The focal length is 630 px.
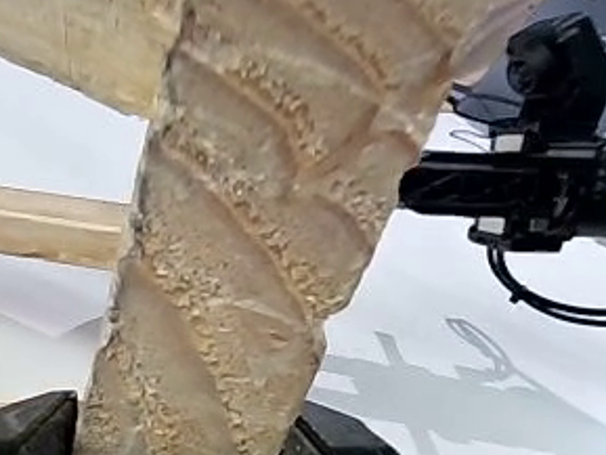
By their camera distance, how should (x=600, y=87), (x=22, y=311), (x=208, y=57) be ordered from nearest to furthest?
(x=208, y=57), (x=22, y=311), (x=600, y=87)

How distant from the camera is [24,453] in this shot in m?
0.07

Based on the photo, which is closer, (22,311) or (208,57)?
(208,57)

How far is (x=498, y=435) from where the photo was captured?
1.240 ft

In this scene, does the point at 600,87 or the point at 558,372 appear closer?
the point at 600,87

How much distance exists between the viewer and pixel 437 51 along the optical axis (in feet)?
0.26

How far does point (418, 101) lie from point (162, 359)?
44 millimetres

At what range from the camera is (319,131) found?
0.08 meters

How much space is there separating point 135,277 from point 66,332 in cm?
23.4

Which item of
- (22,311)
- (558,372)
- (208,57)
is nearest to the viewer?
(208,57)

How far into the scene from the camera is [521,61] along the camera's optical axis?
37.1 centimetres

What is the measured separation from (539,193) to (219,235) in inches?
12.29

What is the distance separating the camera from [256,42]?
77 mm

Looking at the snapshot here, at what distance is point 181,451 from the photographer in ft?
0.28

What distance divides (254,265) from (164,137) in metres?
0.02

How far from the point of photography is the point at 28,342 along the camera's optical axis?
0.27 metres

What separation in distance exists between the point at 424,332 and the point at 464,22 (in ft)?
1.27

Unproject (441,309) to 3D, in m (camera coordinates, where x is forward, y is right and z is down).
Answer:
(0.495, 0.101, 0.062)

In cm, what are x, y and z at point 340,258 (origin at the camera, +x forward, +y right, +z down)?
(8.2, 0.5, 0.4)

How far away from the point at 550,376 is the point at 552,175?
6.93 inches

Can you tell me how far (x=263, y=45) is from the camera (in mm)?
77

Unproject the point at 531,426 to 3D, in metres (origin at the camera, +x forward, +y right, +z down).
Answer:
(0.401, 0.138, 0.122)
